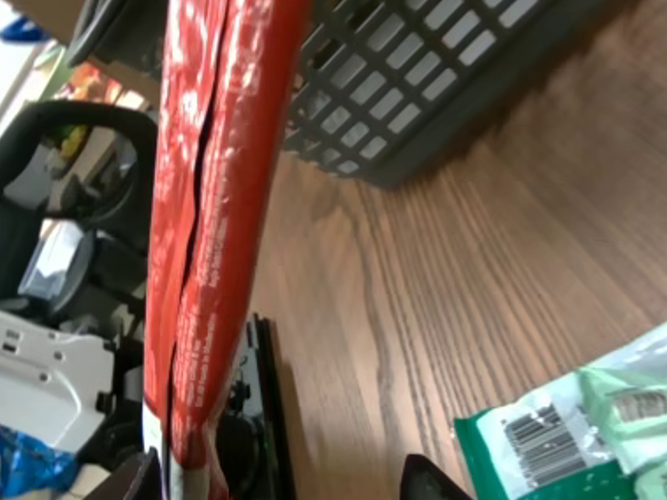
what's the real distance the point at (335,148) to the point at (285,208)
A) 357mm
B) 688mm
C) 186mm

C

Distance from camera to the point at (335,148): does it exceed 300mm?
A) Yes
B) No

A

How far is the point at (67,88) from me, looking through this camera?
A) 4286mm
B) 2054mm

B

